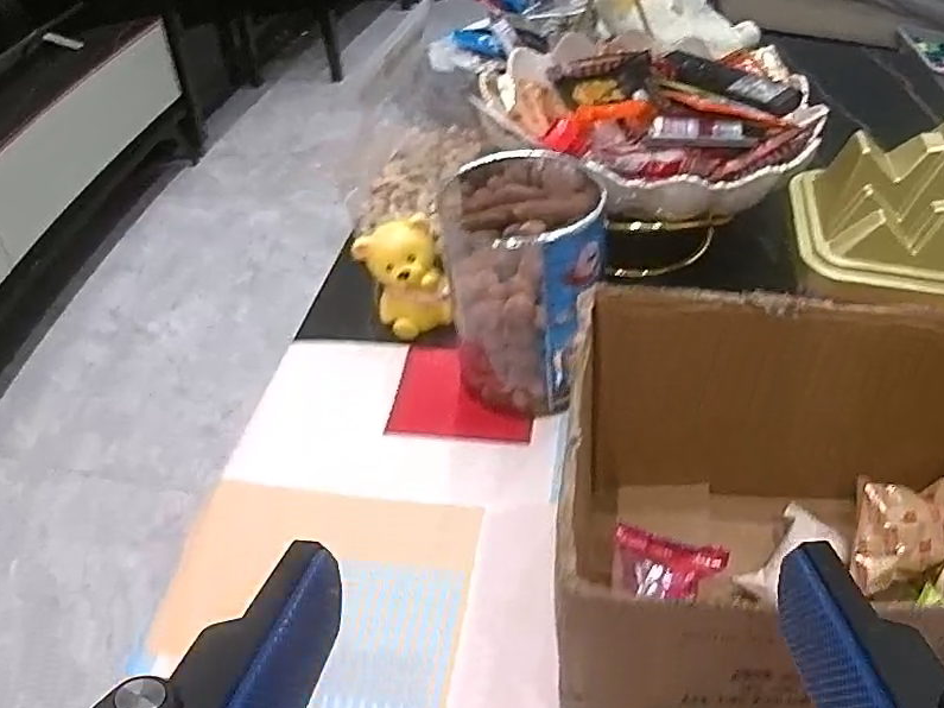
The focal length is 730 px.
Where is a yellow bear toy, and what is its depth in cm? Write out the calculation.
Location: (399, 253)
Opposite edges: (383, 222), (430, 329)
Apparent span = √((430 - 383)² + (329 - 222)²) = 117 px
True span ≈ 8.4 cm
Distance from the camera = focal length · true span / apparent span = 730 · 8.4 / 117 = 52.4 cm
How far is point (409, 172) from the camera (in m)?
0.533
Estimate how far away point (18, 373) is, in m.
1.097
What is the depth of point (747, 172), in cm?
51.6
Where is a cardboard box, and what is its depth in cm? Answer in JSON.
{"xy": [761, 397], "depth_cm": 35.2}
